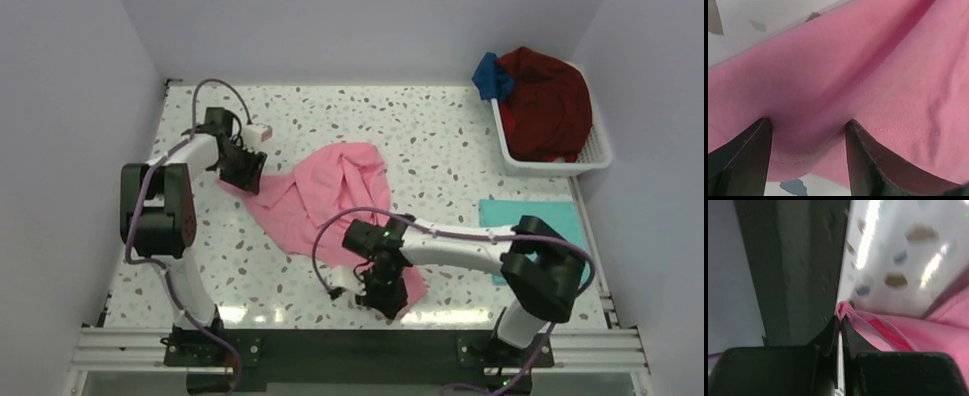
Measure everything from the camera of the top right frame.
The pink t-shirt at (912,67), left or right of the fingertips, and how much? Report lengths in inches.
2.2 inches to the right.
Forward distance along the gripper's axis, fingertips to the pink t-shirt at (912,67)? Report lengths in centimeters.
2.1 centimeters or so.
